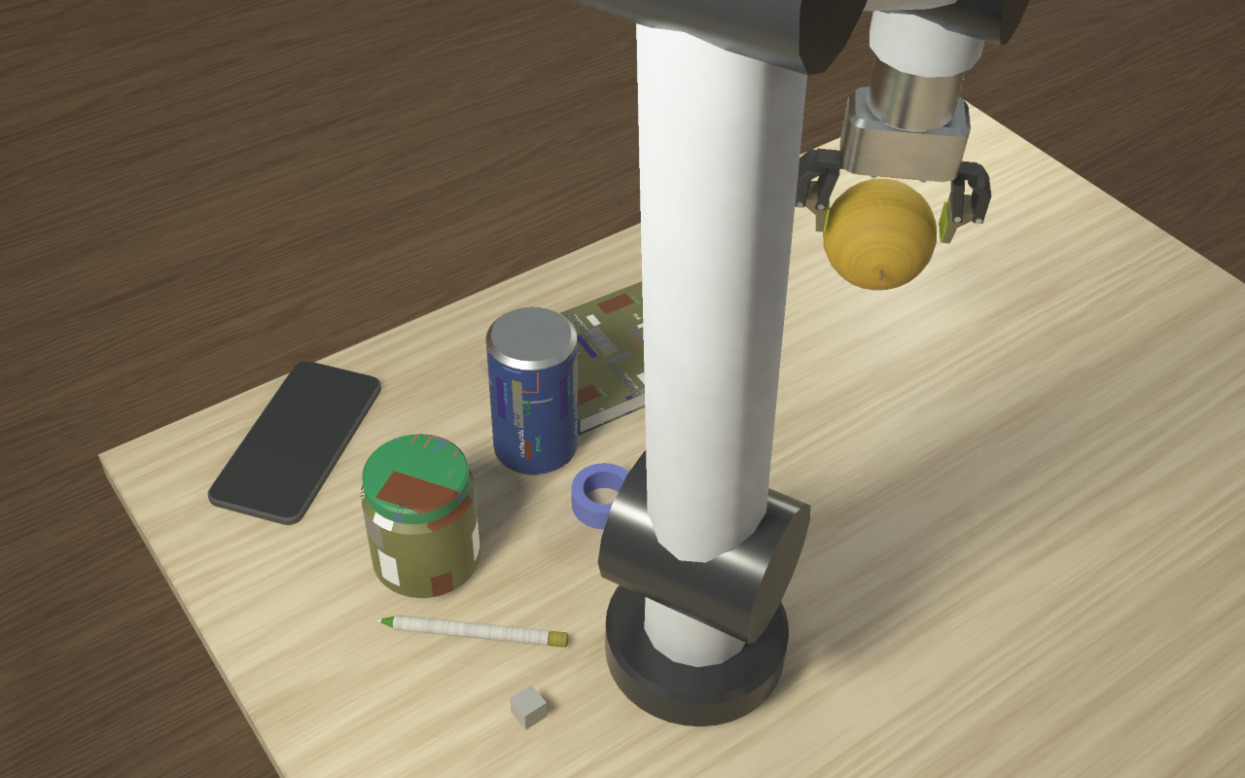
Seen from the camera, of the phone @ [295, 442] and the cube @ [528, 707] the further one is the phone.
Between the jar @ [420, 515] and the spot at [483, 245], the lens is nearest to the jar @ [420, 515].
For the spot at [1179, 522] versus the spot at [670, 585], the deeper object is the spot at [1179, 522].
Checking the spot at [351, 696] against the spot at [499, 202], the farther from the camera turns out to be the spot at [499, 202].
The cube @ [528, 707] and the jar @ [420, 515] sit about 14.4 centimetres from each other.
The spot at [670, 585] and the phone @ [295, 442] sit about 37.8 centimetres from each other.
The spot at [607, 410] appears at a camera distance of 108.9 centimetres.
